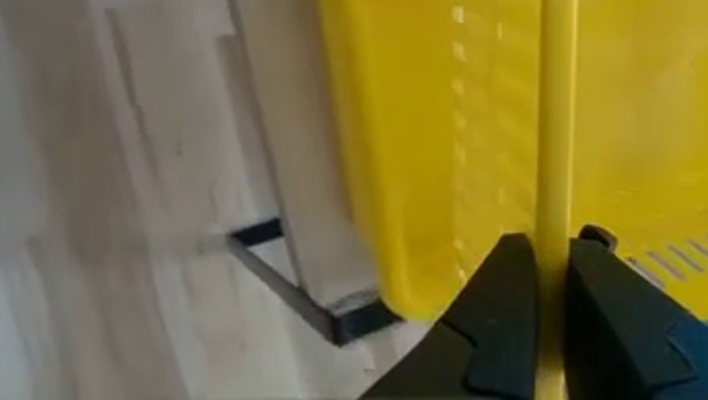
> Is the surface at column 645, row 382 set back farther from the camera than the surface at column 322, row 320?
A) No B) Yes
A) No
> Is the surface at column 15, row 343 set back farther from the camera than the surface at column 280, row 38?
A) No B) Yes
B) Yes
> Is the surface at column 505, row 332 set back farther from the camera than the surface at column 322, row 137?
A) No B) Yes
A) No
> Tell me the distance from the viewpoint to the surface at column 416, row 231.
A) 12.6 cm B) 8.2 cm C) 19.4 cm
C) 19.4 cm
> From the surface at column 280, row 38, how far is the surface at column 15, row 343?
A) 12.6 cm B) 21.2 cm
B) 21.2 cm
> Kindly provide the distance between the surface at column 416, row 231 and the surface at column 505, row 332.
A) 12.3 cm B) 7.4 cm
A) 12.3 cm
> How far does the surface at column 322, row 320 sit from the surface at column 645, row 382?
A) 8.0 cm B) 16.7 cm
B) 16.7 cm
